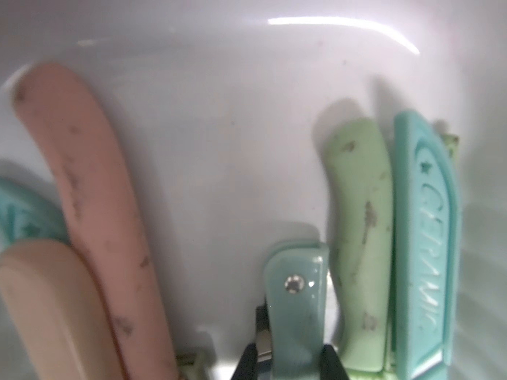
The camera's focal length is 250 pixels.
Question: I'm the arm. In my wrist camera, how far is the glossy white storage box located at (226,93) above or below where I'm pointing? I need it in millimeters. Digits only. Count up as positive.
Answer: +86

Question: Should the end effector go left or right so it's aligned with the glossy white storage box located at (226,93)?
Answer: left

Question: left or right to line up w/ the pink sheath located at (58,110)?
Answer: left

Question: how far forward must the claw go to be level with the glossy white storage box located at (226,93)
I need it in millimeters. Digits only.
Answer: 11

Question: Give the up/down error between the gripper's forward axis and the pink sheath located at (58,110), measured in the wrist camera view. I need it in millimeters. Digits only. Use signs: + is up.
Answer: +83

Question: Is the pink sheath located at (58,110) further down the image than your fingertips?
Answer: no

